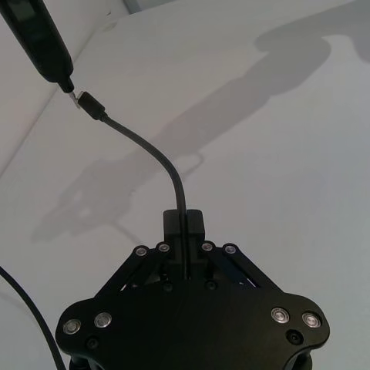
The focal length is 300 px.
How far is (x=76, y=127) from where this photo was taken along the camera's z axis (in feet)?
1.543

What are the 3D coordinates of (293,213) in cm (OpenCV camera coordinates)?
(9.1, 2.4, 25.9)

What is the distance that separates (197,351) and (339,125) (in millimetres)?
272

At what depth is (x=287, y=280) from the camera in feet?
0.750

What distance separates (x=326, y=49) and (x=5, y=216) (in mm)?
464

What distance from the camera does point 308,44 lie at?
1.263ft

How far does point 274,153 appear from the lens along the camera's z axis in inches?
11.93

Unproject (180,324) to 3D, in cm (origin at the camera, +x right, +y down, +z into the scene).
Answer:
(-0.1, 4.7, 10.1)

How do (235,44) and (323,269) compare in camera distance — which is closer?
(323,269)

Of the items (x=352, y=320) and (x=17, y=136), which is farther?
(x=17, y=136)

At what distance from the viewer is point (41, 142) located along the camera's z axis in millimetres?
486

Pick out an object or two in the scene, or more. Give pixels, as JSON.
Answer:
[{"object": "plug", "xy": [89, 104]}, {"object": "cable", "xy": [161, 156]}]

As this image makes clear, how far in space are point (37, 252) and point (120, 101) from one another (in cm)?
25.3

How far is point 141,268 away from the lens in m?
0.136

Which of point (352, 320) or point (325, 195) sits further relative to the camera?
point (325, 195)

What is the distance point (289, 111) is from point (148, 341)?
29.4 cm

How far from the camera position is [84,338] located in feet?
0.313

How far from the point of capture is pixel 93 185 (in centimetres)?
37.0
